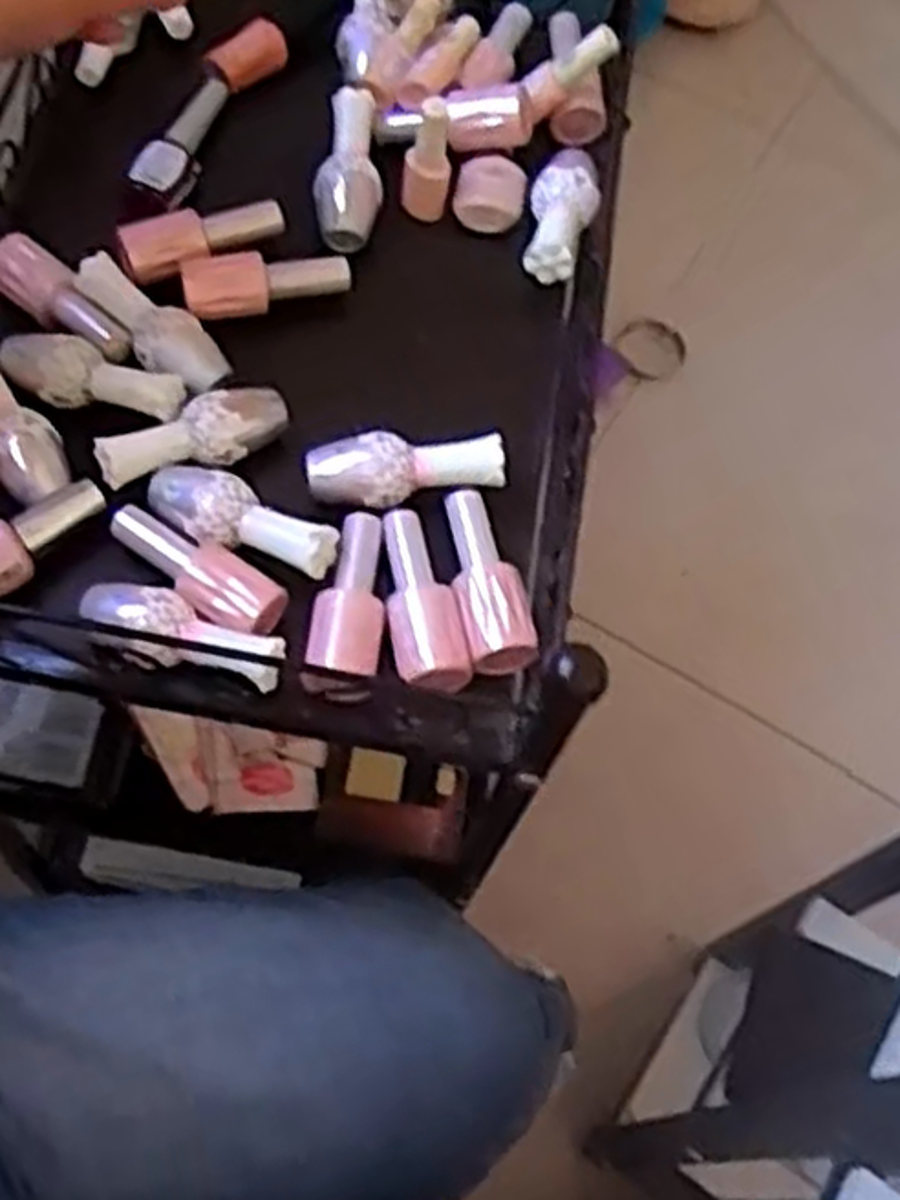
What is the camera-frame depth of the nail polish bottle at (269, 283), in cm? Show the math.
Opposite edges: (183, 292), (351, 271)
True size across the view ≈ 8.7 cm
Apparent size = √((351 - 183)² + (292 - 271)²) = 169 px
Focal length ≈ 1220 px
Depth = focal length × true size / apparent size = 1220 × 8.7 / 169 = 62.8 cm
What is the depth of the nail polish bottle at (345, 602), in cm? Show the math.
Opposite edges: (362, 511), (337, 688)
True size across the view ≈ 8.0 cm
Apparent size = √((362 - 337)² + (688 - 511)²) = 179 px
Depth = focal length × true size / apparent size = 1220 × 8.0 / 179 = 54.5 cm
